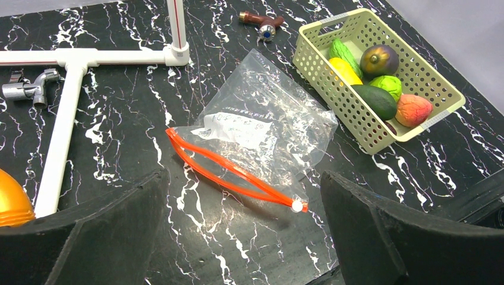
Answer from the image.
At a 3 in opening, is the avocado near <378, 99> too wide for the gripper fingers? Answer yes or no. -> No
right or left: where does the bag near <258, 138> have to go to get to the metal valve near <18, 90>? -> left
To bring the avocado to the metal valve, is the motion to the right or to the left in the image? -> left
